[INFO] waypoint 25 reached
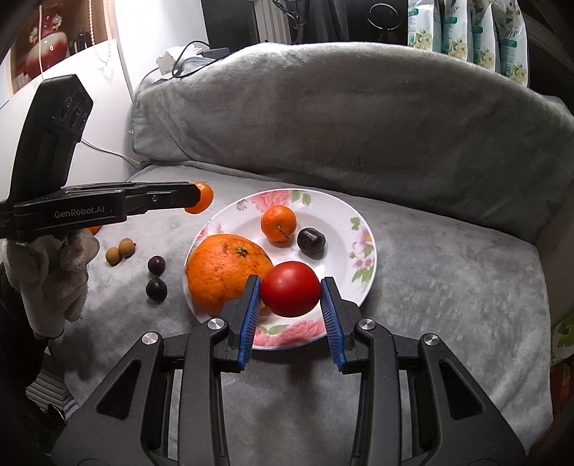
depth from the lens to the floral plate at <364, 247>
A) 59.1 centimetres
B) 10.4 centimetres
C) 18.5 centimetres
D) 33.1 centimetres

C) 18.5 centimetres

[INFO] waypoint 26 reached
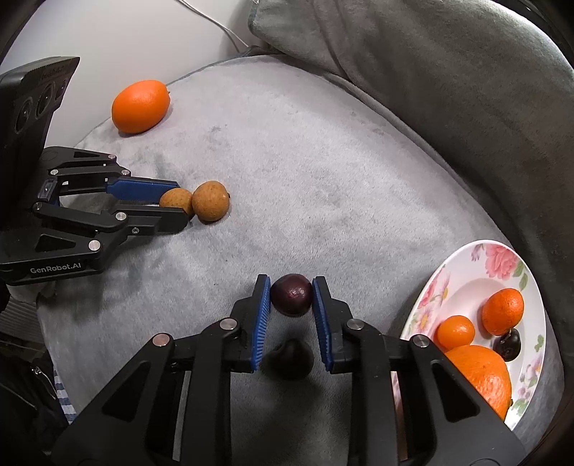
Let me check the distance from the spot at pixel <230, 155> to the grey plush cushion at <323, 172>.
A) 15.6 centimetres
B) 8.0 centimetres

B) 8.0 centimetres

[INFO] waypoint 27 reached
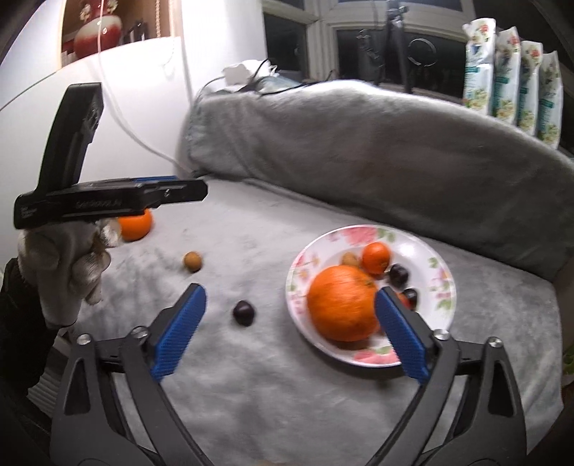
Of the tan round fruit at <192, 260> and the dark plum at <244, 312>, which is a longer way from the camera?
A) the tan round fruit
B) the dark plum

A) the tan round fruit

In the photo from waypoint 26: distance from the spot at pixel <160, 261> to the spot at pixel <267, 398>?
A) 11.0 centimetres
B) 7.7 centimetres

A) 11.0 centimetres

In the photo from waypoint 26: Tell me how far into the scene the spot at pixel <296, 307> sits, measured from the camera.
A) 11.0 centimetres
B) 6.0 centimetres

A) 11.0 centimetres

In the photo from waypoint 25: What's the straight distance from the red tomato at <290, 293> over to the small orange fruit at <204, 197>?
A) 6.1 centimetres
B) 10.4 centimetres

B) 10.4 centimetres

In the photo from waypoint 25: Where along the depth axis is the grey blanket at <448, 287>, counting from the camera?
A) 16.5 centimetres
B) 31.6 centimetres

A) 16.5 centimetres

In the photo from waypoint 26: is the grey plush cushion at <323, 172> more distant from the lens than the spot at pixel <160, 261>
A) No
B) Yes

B) Yes

